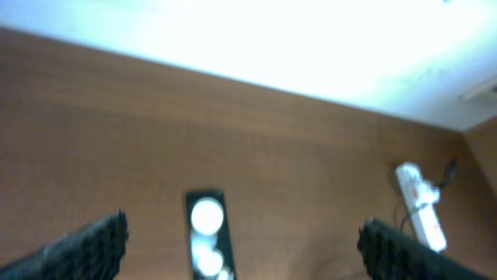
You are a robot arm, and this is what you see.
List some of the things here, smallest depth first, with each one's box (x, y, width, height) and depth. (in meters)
1. black rectangular object: [186, 189, 51, 91], 0.431 m
2. white power strip: [396, 163, 51, 89], 0.602 m

